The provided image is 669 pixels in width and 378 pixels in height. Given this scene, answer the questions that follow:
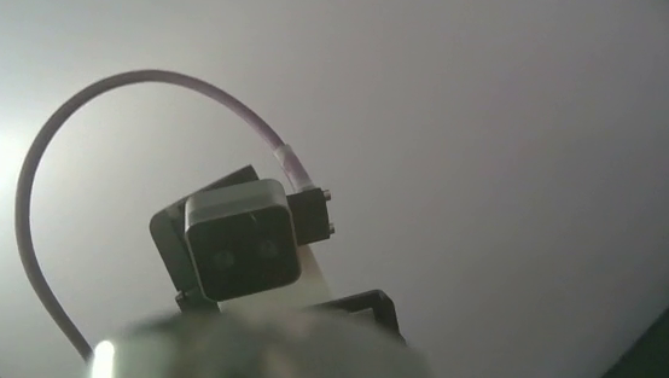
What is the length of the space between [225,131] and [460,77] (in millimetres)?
312

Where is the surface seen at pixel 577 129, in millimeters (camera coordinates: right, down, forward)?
(318, -77, 668)

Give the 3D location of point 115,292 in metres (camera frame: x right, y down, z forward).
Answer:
(-0.286, 0.135, 0.697)

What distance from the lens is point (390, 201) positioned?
2.238 feet

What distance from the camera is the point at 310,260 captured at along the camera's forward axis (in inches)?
9.46

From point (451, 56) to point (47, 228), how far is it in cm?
57.2

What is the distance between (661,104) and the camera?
66.3 cm

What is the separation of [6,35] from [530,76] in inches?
26.88

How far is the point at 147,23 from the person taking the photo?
0.668 m

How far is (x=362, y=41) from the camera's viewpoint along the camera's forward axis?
0.665m

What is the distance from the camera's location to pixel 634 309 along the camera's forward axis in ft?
2.251

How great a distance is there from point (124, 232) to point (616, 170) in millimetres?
647

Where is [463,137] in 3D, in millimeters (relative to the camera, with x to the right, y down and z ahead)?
(167, -68, 673)

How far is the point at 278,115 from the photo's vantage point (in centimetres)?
67.6

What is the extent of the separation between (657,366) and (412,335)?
0.281 metres

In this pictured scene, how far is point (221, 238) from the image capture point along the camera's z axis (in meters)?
0.213

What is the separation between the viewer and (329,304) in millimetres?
236

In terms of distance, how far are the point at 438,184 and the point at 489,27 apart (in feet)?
0.700
